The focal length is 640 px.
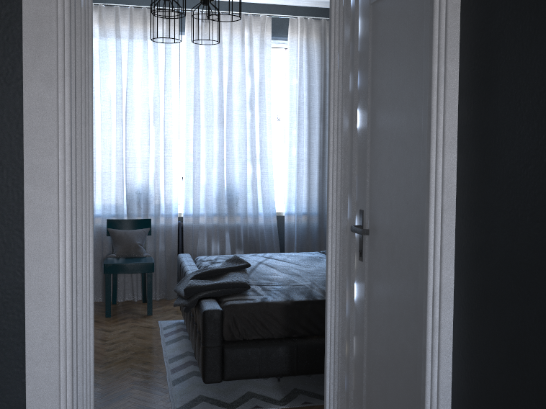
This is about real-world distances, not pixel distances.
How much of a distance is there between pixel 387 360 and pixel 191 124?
4.19m

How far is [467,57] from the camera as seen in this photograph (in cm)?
171

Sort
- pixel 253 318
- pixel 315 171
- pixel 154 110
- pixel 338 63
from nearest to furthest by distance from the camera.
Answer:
pixel 338 63, pixel 253 318, pixel 154 110, pixel 315 171

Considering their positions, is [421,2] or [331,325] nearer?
[421,2]

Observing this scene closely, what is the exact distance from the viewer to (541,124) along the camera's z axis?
140cm

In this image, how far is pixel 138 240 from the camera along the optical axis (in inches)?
230

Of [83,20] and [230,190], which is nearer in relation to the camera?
[83,20]

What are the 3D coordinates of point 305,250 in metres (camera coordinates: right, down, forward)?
(0.33, 0.47, 6.50)

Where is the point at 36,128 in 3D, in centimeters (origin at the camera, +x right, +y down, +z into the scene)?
(-57, -18, 154)

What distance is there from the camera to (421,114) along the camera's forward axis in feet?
6.76

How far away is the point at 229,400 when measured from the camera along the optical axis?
3.65m

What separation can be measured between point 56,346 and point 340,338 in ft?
4.71

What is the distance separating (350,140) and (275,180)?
4160mm

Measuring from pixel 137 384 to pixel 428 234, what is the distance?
8.69ft

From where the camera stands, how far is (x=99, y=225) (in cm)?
605

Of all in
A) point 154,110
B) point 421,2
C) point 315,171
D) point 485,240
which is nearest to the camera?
point 485,240

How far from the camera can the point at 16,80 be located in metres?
1.55

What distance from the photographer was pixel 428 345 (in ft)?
6.01

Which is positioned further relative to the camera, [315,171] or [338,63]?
[315,171]

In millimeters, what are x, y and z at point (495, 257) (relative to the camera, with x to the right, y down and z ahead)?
(557, 133, 1593)

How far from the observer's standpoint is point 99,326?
524 centimetres

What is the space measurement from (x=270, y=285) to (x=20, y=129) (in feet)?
8.34

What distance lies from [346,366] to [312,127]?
393 cm
